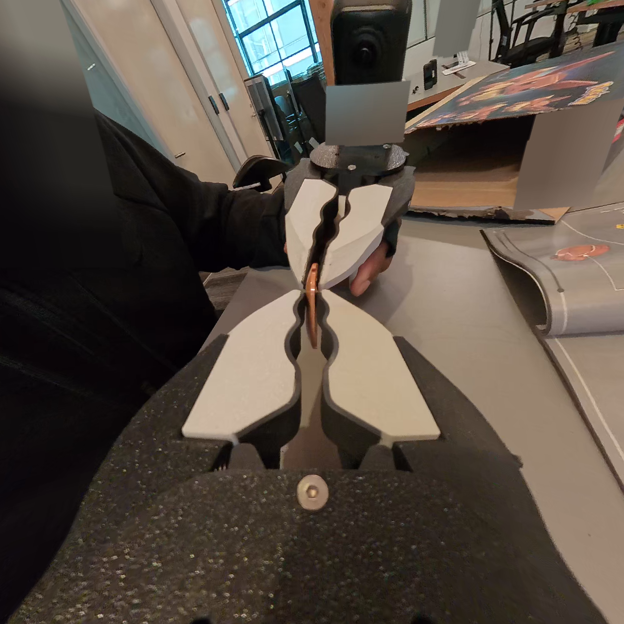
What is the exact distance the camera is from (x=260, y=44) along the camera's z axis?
426.0 centimetres

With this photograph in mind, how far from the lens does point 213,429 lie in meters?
0.064

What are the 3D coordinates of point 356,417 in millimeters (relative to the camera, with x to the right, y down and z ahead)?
(12, 27, 68)

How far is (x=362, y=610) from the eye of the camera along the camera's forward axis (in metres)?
0.037

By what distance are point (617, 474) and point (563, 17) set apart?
465.2 cm

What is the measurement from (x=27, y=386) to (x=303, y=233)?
207 mm

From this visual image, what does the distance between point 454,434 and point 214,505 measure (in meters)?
0.056

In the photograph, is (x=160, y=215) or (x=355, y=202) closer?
(x=355, y=202)

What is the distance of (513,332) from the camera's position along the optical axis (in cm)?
19.3

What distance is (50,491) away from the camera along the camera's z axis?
0.582 feet

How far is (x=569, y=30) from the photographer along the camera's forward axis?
303.4cm

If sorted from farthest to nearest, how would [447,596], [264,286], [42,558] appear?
[264,286], [42,558], [447,596]

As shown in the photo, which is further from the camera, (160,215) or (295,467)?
(160,215)

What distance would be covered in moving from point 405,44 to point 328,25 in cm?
285.1

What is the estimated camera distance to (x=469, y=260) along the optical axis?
0.861 ft

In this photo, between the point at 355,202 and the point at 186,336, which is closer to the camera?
the point at 355,202

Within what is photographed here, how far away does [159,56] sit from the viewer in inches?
87.57

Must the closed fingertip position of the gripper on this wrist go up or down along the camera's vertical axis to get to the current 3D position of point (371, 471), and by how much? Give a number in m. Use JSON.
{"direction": "down", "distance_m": 0.044}

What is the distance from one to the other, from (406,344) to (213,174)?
3120mm

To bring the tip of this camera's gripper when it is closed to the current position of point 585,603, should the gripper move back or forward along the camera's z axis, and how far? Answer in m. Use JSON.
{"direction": "back", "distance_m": 0.103}

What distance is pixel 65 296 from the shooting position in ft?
0.659

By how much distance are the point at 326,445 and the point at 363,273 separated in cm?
12.2

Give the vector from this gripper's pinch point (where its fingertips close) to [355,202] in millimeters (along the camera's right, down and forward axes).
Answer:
(29, -62, 27)

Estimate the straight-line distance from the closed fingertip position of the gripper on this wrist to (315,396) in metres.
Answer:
0.103

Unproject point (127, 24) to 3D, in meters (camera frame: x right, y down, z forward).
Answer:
(-1.395, -2.175, 1.983)

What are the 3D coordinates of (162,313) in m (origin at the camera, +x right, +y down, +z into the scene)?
(-0.158, 0.002, 0.277)

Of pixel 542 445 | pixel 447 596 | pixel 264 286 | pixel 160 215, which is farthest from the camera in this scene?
pixel 264 286
